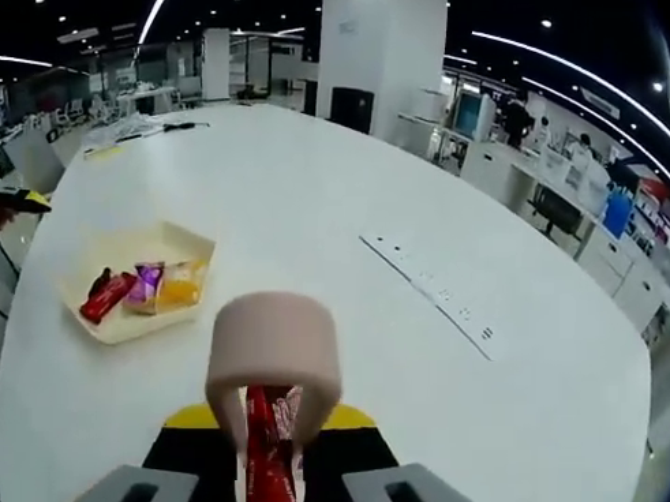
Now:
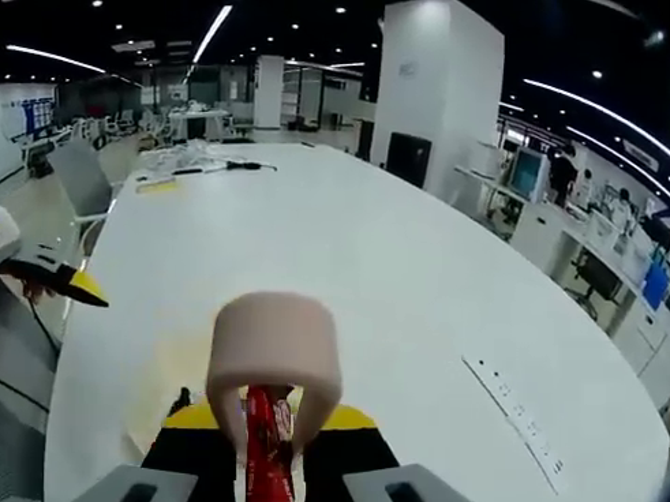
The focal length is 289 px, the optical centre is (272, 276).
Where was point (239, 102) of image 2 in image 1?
[187, 78]
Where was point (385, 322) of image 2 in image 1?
[283, 214]
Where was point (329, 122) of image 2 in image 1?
[279, 87]
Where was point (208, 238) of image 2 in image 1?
[140, 179]
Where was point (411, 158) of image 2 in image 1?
[354, 109]
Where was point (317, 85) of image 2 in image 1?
[264, 53]
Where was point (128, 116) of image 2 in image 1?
[78, 105]
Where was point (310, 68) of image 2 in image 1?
[256, 37]
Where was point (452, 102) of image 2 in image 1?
[392, 55]
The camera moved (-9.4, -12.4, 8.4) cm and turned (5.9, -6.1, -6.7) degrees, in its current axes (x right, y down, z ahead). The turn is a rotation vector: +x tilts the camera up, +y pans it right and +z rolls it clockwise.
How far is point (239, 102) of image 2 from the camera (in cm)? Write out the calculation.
In image 1: (187, 78)
Lens distortion: too large to triangulate
Depth ≈ 574.5 cm
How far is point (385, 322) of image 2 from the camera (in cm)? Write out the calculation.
In image 1: (283, 214)
Lens distortion: too large to triangulate
Depth ≈ 42.4 cm
